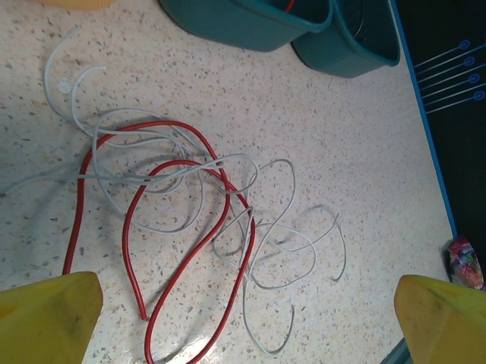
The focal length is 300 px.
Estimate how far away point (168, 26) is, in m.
0.228
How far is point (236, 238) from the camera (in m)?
0.229
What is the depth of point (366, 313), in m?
0.323
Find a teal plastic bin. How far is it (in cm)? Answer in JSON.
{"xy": [250, 24], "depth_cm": 22.3}
